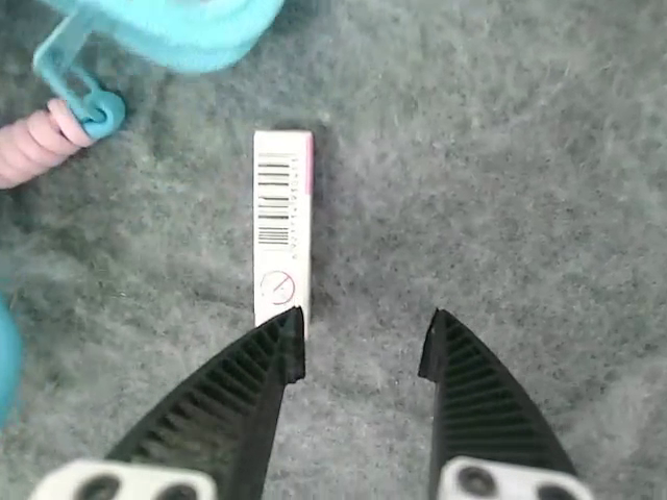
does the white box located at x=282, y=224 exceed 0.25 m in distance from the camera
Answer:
Nope
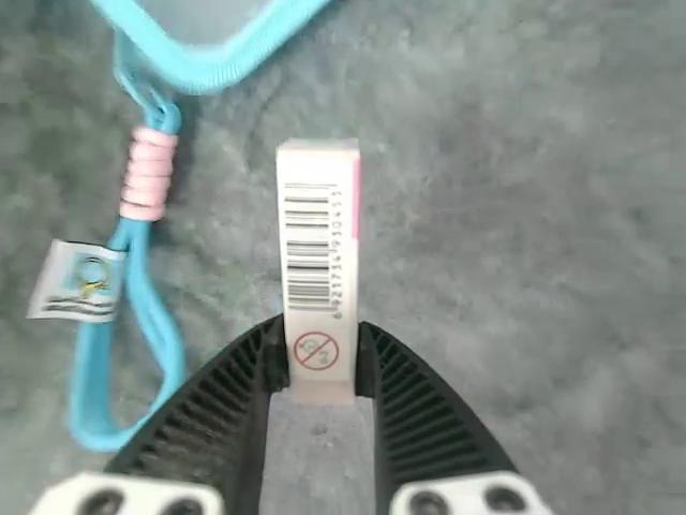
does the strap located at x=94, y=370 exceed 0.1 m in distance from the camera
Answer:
Yep
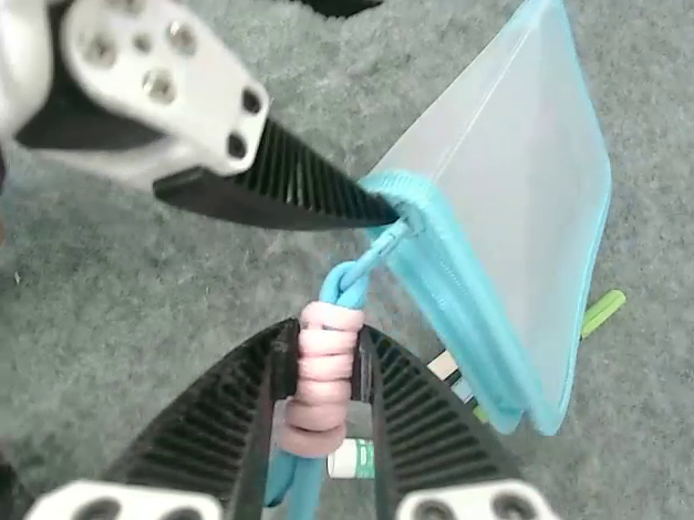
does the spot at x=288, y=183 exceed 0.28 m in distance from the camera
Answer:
Nope
